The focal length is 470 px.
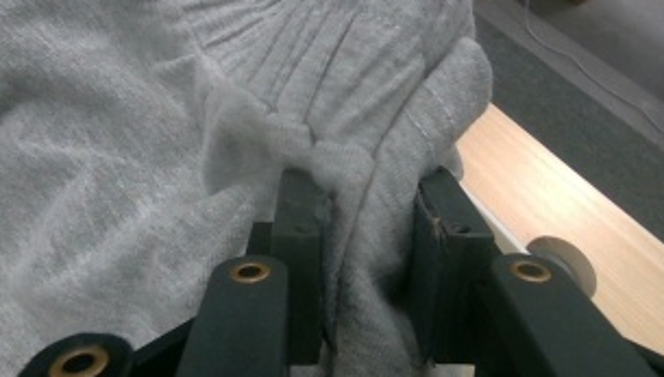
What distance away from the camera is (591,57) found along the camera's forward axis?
1.627 meters

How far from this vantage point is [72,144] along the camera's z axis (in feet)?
0.421

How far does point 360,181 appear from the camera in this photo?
0.087 m

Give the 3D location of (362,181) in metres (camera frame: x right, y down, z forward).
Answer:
(0.005, -0.001, 0.087)

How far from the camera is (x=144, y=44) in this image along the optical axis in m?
0.142

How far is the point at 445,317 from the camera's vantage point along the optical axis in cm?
7.8

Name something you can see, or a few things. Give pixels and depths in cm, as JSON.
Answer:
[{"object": "ribbed waistband", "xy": [379, 66], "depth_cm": 9.0}, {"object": "grey cloth", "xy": [77, 173], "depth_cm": 12.4}]

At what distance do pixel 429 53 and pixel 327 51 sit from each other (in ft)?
0.066

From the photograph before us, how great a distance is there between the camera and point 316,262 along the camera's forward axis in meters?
0.074

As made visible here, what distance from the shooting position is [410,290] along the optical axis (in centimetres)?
8.7

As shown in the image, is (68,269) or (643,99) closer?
(68,269)

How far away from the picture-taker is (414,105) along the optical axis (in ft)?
0.300

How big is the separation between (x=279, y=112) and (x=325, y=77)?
0.011 meters

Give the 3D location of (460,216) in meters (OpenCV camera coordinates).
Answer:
(0.021, 0.005, 0.079)

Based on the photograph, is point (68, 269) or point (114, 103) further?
point (114, 103)

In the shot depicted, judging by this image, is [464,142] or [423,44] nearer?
[423,44]

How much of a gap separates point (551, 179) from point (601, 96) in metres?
1.376
